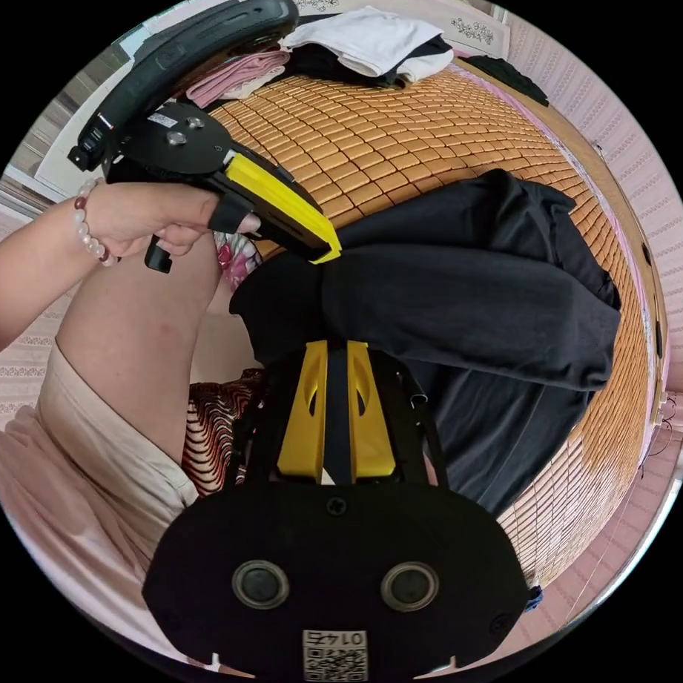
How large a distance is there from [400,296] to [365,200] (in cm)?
12.4

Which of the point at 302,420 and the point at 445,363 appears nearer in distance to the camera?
the point at 302,420

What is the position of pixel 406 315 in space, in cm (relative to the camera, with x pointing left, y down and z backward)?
(-6.1, -2.5, -19.1)

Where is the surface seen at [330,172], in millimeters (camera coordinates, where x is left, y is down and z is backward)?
(13, -213, -213)

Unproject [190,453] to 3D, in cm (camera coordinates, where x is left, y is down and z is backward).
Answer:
(20.7, 15.4, -21.8)

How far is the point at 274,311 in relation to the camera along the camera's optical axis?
0.21 metres

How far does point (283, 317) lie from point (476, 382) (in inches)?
8.26

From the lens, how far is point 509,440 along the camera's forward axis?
7.03 inches

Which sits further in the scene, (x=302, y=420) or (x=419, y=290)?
(x=419, y=290)

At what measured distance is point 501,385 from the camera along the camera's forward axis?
0.604 feet

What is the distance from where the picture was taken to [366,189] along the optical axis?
210 mm

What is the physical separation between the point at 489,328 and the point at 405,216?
0.478ft

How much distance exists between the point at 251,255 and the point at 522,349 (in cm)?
32.1

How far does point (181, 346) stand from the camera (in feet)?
0.72

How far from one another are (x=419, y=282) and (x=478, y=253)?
0.272ft

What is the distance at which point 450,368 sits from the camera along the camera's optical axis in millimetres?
191

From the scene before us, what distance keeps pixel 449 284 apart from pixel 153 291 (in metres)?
0.32

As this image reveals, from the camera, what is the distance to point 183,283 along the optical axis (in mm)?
208

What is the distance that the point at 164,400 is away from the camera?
0.610ft

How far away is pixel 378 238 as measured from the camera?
19.9cm
